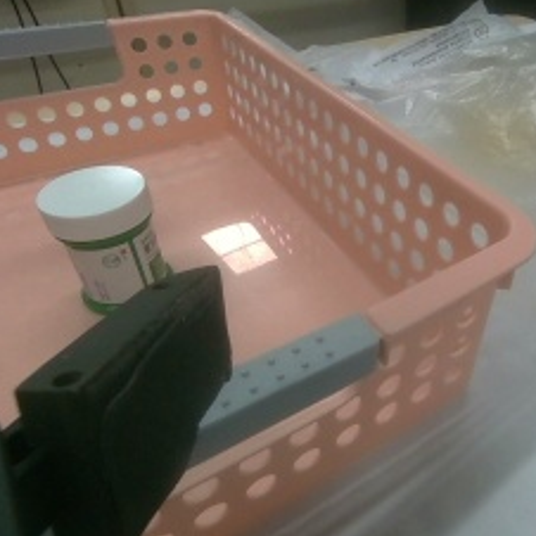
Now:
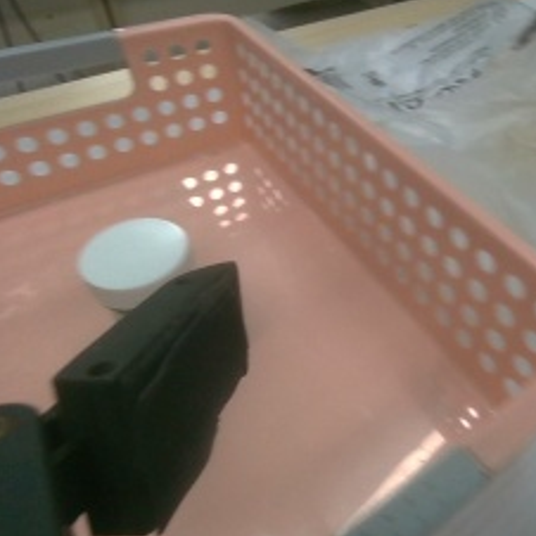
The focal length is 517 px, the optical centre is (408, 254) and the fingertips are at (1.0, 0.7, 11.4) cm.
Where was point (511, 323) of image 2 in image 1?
[450, 255]
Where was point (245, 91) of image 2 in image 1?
[229, 83]
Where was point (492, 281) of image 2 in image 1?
[432, 215]
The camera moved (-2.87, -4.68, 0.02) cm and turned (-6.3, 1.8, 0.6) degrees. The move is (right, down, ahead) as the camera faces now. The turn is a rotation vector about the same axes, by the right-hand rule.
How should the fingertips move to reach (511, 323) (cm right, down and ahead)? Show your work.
In image 1: (450, 255)
Lens distortion: small
Corrected for the turn = (450, 255) rotated by (6.3, -1.8, -0.6) degrees = (434, 198)
Shift in y = 198 - 323 = -125 px
Pixels from centre = 198 - 254 = -56 px
Depth = (focal length · move down - pixels from centre · move ahead) / shift = (517 · (-4.68) - (-56) · 0.02) / (-125) = (-2419.56 - (-1.12)) / (-125) = -2418.44 / (-125) = 19.3 cm
Right of the camera = (x - centre x) · depth / focal length = (511 - 408) · 19.3 / 517 = 3.8 cm
Down from the camera = (y - centre y) · depth / focal length = (323 - 254) · 19.3 / 517 = 2.6 cm
Offset = (right, down, depth) - fingertips = (3.8, 2.6, 19.3) - (1.0, 0.7, 11.4) = (2.8, 1.9, 7.9) cm
Would the fingertips close on that exact spot? no
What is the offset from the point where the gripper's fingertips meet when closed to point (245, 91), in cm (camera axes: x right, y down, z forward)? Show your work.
In image 1: (229, 83)
Lens distortion: small
Corrected for the turn = (229, 83) rotated by (6.3, -1.8, -0.6) degrees = (200, 17)
Shift in y = 17 - 91 = -74 px
Pixels from centre = 17 - 254 = -237 px
Depth = (focal length · move down - pixels from centre · move ahead) / shift = (517 · (-4.68) - (-237) · 0.02) / (-74) = (-2419.56 - (-4.74)) / (-74) = -2414.82 / (-74) = 32.6 cm
Right of the camera = (x - centre x) · depth / focal length = (245 - 408) · 32.6 / 517 = -10.3 cm
Down from the camera = (y - centre y) · depth / focal length = (91 - 254) · 32.6 / 517 = -10.3 cm
Offset = (right, down, depth) - fingertips = (-10.3, -10.3, 32.6) - (1.0, 0.7, 11.4) = (-11.3, -11.0, 21.2) cm
Would the fingertips close on that exact spot? no
